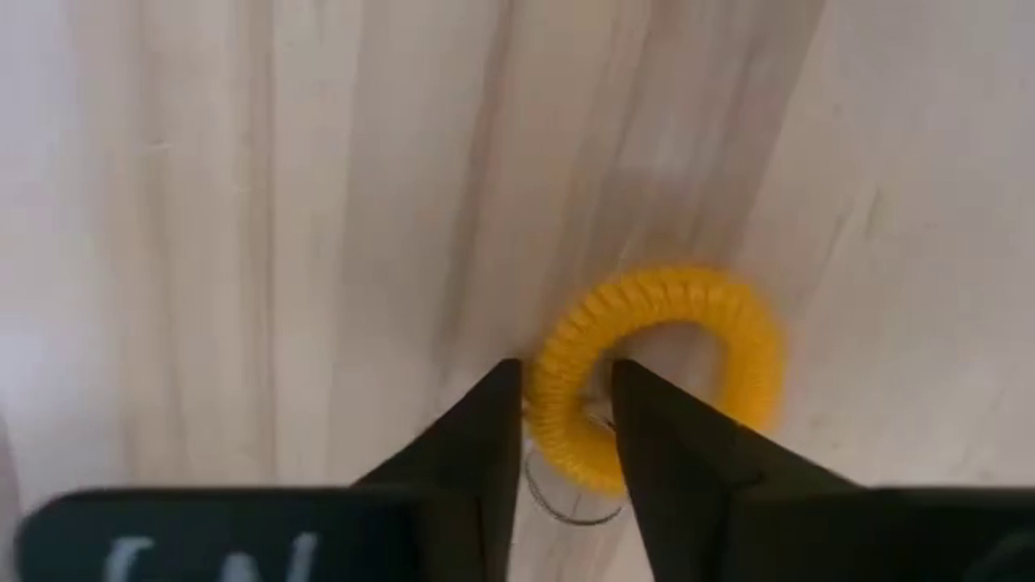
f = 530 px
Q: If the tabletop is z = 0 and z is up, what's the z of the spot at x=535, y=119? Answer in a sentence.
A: Its height is 0.0 cm.
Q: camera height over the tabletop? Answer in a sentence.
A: It's 9.0 cm up.
